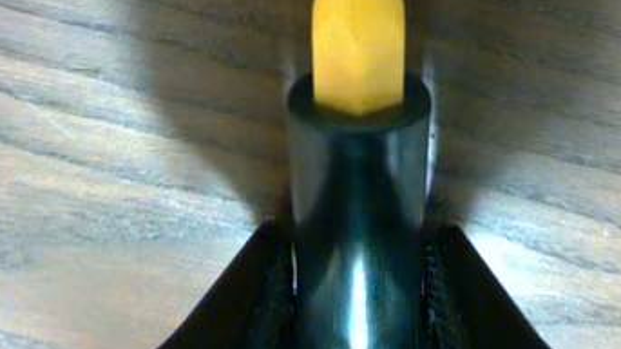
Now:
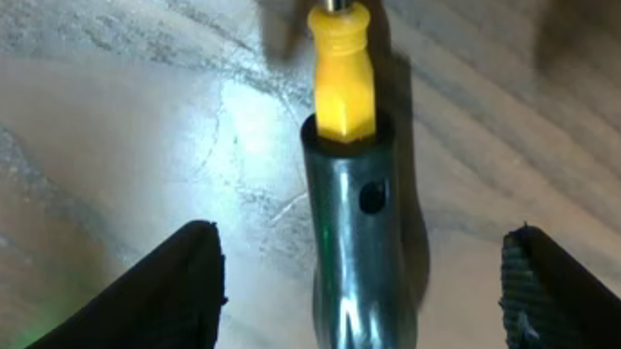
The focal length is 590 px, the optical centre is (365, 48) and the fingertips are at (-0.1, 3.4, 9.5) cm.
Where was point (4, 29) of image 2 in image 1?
out of view
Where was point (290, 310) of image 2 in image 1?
out of view
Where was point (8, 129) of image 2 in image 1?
[38, 340]
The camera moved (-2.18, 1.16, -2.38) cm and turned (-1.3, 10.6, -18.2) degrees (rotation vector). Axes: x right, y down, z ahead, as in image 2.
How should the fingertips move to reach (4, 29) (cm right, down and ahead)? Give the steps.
Match in image 1: out of view, so can't triangulate
Depth ≈ 11.2 cm
Right of the camera = (x - centre x) · depth / focal length = (4 - 365) · 11.2 / 590 = -6.9 cm
Down from the camera = (y - centre y) · depth / focal length = (29 - 48) · 11.2 / 590 = -0.4 cm
From the fingertips = (right, down, depth) - fingertips = (-6.9, -0.4, 11.2) - (-0.1, 3.4, 9.5) = (-6.8, -3.8, 1.7) cm
Between the fingers? no
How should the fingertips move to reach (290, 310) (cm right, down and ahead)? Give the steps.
Match in image 1: out of view, so can't triangulate
Depth ≈ 14.9 cm
Right of the camera = (x - centre x) · depth / focal length = (290 - 365) · 14.9 / 590 = -1.9 cm
Down from the camera = (y - centre y) · depth / focal length = (310 - 48) · 14.9 / 590 = 6.6 cm
From the fingertips = (right, down, depth) - fingertips = (-1.9, 6.6, 14.9) - (-0.1, 3.4, 9.5) = (-1.8, 3.2, 5.4) cm
Between the fingers? no
